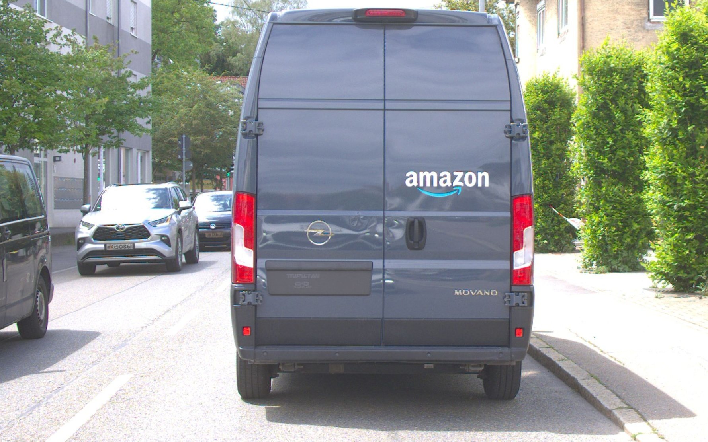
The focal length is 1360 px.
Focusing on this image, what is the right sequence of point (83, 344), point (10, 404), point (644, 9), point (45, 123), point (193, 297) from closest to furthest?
point (10, 404)
point (83, 344)
point (193, 297)
point (45, 123)
point (644, 9)

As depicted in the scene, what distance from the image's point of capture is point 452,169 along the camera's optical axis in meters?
8.73

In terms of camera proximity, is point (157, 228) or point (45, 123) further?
point (45, 123)

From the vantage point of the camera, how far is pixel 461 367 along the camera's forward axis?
28.3ft

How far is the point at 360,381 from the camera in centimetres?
959

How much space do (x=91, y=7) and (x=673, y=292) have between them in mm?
32142

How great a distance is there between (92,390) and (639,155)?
1328 cm

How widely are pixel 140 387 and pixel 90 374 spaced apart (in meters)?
0.91

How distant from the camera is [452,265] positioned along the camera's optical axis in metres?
8.73

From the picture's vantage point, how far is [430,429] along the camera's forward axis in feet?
29.3

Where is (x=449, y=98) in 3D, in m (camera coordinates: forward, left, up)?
(8.73, -0.61, 0.78)

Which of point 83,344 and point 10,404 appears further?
point 83,344

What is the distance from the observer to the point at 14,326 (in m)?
12.5

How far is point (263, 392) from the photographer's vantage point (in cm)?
929

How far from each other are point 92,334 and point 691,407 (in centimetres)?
748

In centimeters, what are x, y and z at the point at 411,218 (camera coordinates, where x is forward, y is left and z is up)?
(872, -37, 1)

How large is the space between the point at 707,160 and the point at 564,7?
77.6 ft

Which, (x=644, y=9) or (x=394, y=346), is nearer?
(x=394, y=346)

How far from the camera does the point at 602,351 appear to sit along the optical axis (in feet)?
39.4

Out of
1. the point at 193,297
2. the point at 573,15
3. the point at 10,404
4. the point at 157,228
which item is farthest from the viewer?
the point at 573,15

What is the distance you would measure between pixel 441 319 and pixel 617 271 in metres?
13.5

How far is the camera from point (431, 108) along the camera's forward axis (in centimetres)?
871

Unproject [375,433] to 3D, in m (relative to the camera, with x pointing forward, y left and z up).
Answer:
(8.63, -0.13, -1.34)
